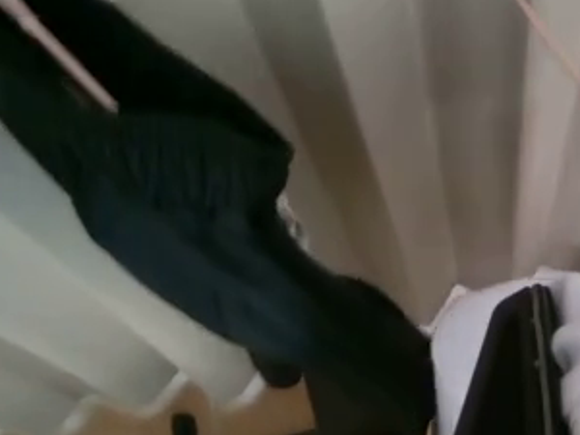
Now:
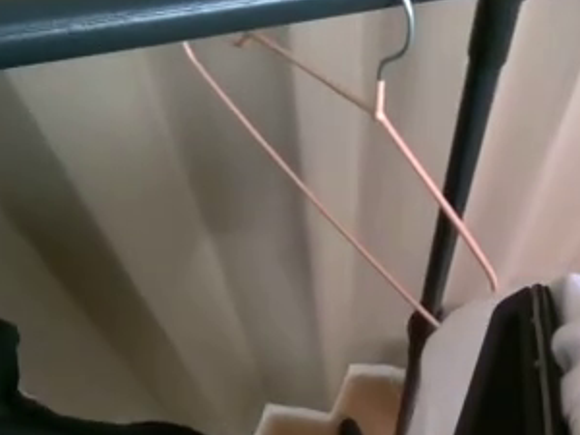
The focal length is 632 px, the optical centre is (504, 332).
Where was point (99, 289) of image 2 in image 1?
[333, 143]
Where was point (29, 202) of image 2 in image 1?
[289, 45]
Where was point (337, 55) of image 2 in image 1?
out of view
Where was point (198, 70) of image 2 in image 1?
out of view
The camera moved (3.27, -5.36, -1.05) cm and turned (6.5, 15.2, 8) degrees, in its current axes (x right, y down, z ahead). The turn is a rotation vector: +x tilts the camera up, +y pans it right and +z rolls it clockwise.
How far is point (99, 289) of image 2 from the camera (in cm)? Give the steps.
Same point in image 1: (333, 143)
Lens distortion: small
Corrected for the turn = (333, 143) rotated by (-6.5, -15.2, -8) degrees = (119, 241)
Shift in y = 241 − 289 = -48 px
Pixels from centre = 241 − 332 = -91 px
Depth = (focal length × move down − pixels from centre × move ahead) ÷ shift = (632 × (-5.36) − (-91) × (-1.05)) ÷ (-48) = (-3387.52 − 95.55) ÷ (-48) = -3483.07 ÷ (-48) = 72.6 cm
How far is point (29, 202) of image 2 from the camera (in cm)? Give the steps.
Same point in image 1: (289, 45)
Lens distortion: small
Corrected for the turn = (289, 45) rotated by (-6.5, -15.2, -8) degrees = (54, 141)
Shift in y = 141 − 202 = -61 px
Pixels from centre = 141 − 332 = -191 px
Depth = (focal length × move down − pixels from centre × move ahead) ÷ shift = (632 × (-5.36) − (-191) × (-1.05)) ÷ (-61) = (-3387.52 − 200.55) ÷ (-61) = -3588.07 ÷ (-61) = 58.8 cm
